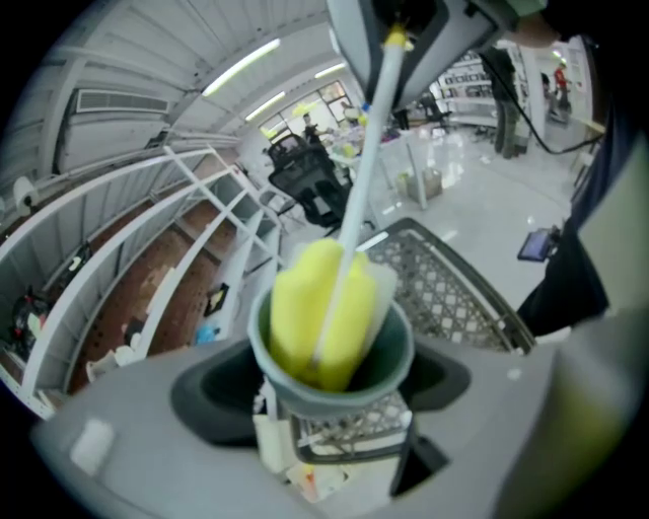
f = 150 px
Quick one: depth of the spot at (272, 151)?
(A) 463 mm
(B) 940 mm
(B)

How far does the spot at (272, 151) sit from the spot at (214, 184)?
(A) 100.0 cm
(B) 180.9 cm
(B)

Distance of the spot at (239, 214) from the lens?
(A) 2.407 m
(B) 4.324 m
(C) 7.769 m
(A)

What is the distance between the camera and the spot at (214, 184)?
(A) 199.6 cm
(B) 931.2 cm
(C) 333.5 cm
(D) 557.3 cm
(A)

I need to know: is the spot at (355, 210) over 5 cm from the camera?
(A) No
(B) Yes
(B)

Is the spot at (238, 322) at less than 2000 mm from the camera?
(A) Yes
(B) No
(A)

